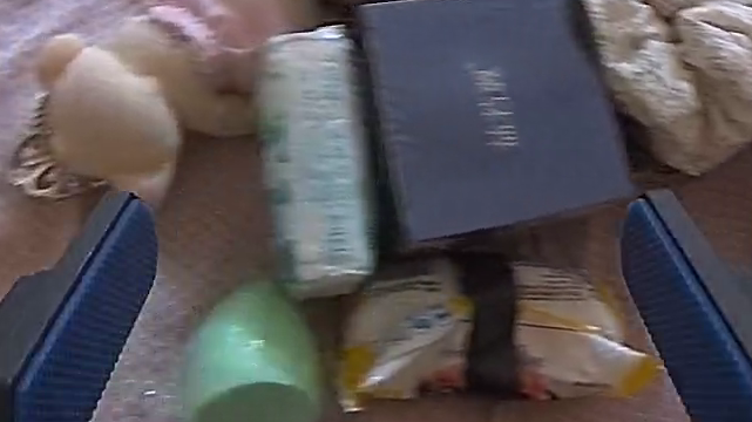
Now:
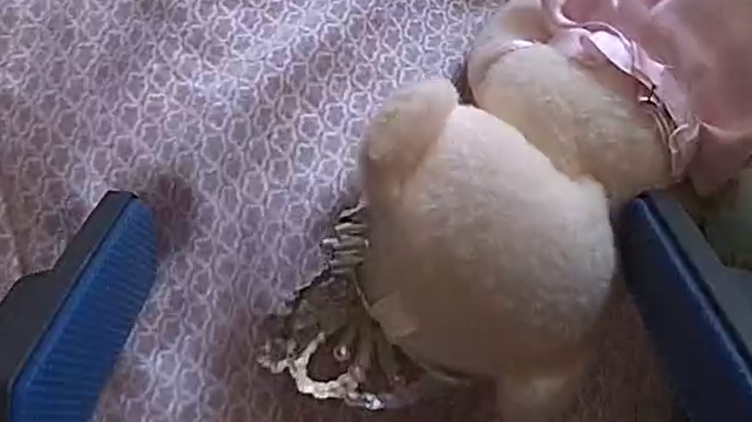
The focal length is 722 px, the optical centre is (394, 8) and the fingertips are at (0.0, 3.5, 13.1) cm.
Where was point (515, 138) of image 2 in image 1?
[108, 58]
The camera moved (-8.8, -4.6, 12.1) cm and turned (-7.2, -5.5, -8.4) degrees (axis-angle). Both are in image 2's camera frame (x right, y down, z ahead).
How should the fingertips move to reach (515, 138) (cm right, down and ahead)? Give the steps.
Same point in image 1: (108, 58)
Lens distortion: too large to triangulate
Depth by eye ≈ 10.6 cm
Right of the camera = (x - centre x) · depth / focal length = (515 - 394) · 10.6 / 722 = 1.8 cm
Down from the camera = (y - centre y) · depth / focal length = (138 - 8) · 10.6 / 722 = 1.9 cm
Offset = (right, down, depth) - fingertips = (1.8, 1.9, 10.6) - (0.0, 3.5, 13.1) = (1.8, -1.6, -2.5) cm
Between the fingers? no
